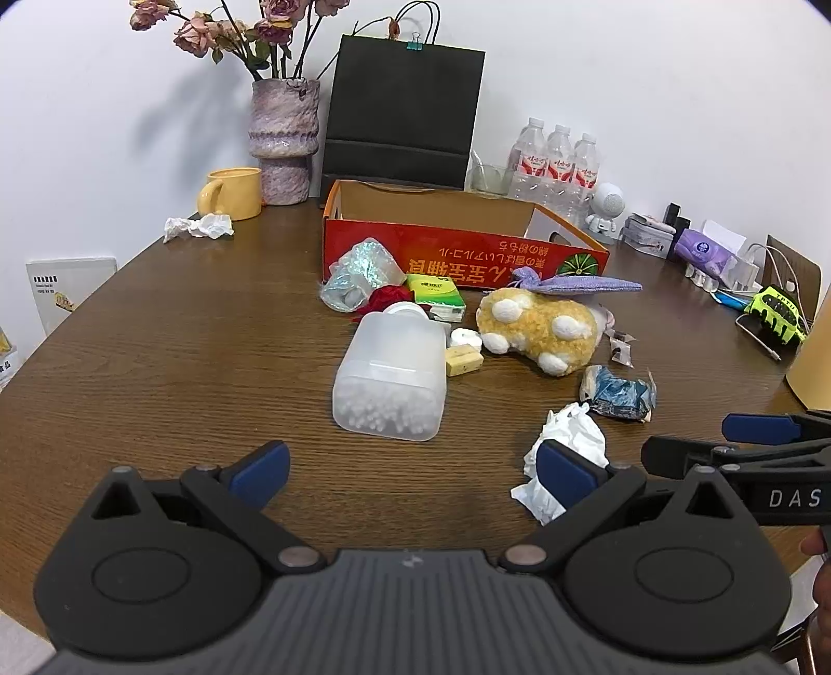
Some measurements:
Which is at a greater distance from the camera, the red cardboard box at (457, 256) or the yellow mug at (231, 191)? yellow mug
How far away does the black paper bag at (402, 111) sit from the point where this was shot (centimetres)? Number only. 58.3
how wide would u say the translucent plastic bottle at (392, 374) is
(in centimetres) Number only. 6.3
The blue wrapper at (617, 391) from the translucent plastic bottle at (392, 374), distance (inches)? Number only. 7.4
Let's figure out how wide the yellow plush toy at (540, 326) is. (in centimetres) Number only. 5.2
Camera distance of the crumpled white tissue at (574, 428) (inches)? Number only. 8.4
